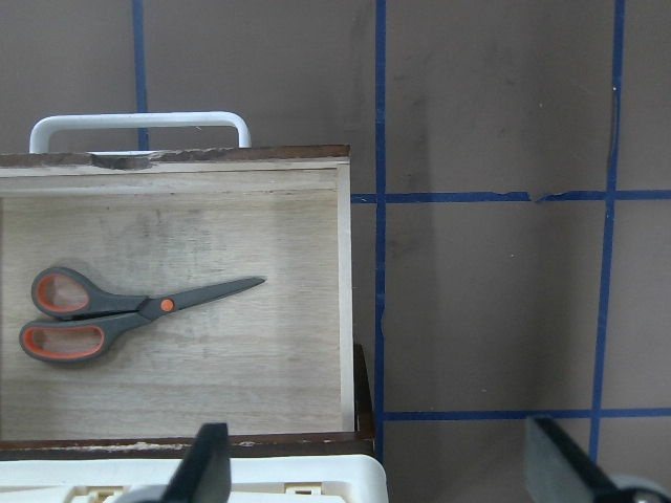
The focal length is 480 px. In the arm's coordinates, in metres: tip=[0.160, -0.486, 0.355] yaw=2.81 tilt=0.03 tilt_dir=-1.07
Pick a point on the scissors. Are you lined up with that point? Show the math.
Scissors: pixel (94, 316)
Where the gripper would land: (359, 283)
Error right in the image: about -0.215 m
Error up in the image: about -0.006 m
Image right, in the arm's axes = (cos(yaw), sin(yaw)) = (cos(2.81), sin(2.81)) = (-0.946, 0.326)
Image up, in the arm's axes = (-sin(yaw), cos(yaw)) = (-0.326, -0.946)
Move = error right * image right + error up * image up = -0.215 * (-0.946, 0.326) + (-0.006) * (-0.326, -0.946) = (0.205, -0.064) m
New position = tip + move = (0.160, -0.486) + (0.205, -0.064) = (0.365, -0.550) m
Length of the move = sqrt(0.205^2 + (-0.064)^2) = 0.215 m
Lined up (within 0.02 m)? 0.215 >= 0.02, so no
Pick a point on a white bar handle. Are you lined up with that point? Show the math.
White bar handle: pixel (47, 126)
Where the gripper would land: (359, 283)
Error right in the image: about -0.238 m
Error up in the image: about 0.143 m
Image right, in the arm's axes = (cos(yaw), sin(yaw)) = (cos(2.81), sin(2.81)) = (-0.946, 0.326)
Image up, in the arm's axes = (-sin(yaw), cos(yaw)) = (-0.326, -0.946)
Move = error right * image right + error up * image up = -0.238 * (-0.946, 0.326) + 0.143 * (-0.326, -0.946) = (0.179, -0.213) m
New position = tip + move = (0.160, -0.486) + (0.179, -0.213) = (0.339, -0.699) m
Length of the move = sqrt(0.179^2 + (-0.213)^2) = 0.278 m
Lined up (within 0.02 m)? 0.278 >= 0.02, so no
